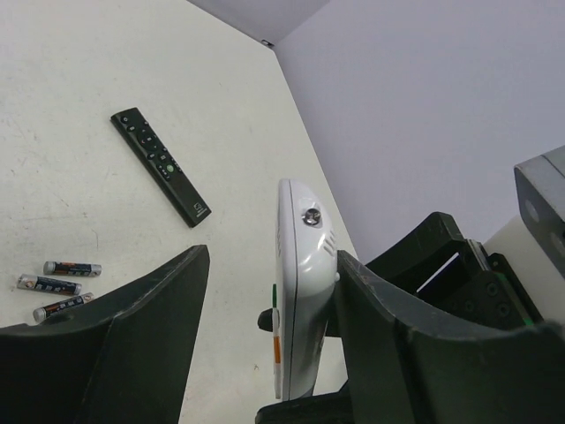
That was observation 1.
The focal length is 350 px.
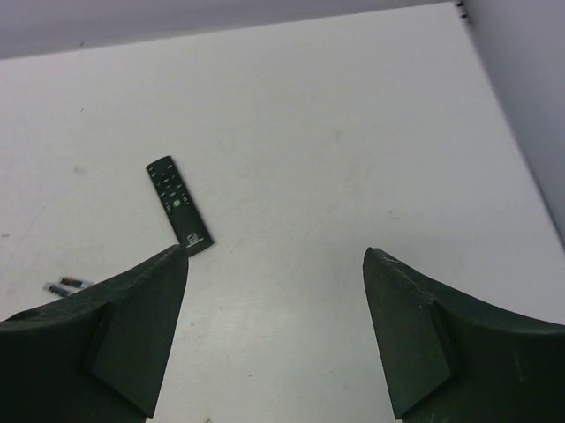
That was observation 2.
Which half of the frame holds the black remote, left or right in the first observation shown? Left
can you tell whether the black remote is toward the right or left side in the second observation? Left
